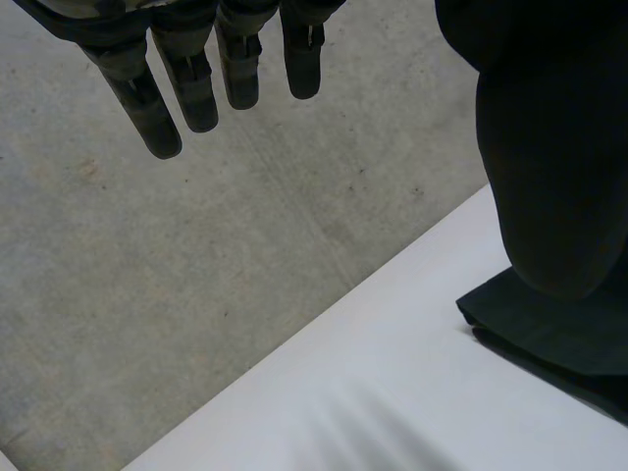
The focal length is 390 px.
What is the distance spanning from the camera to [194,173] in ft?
2.078

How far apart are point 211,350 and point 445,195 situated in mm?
525

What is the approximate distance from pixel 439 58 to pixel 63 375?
0.867 meters

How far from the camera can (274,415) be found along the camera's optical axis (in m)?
0.450

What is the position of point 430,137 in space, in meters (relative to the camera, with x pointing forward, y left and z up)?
(0.756, -0.227, 0.199)

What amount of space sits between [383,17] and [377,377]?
0.664 meters

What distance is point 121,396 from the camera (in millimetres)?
598

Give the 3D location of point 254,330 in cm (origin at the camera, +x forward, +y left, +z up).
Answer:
(65.6, 10.3, -15.6)

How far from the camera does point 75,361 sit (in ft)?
1.907

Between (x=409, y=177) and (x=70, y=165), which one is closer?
(x=70, y=165)

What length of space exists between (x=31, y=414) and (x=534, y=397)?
26.08 inches

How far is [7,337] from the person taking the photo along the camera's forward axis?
0.558 meters

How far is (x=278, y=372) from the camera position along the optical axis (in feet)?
1.839

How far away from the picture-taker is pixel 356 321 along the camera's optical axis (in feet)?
1.827

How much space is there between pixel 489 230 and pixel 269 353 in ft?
1.330

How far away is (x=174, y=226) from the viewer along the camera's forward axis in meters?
0.623

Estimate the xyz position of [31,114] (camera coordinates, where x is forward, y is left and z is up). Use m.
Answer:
(0.569, 0.422, 0.186)

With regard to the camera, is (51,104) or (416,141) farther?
(416,141)

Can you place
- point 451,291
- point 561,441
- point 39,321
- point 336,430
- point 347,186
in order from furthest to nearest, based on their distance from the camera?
point 347,186, point 39,321, point 451,291, point 336,430, point 561,441

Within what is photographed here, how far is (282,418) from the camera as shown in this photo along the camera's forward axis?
16.99 inches

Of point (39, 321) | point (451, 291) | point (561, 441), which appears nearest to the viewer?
point (561, 441)

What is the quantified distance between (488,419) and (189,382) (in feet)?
1.632

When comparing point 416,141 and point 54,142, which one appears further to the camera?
point 416,141
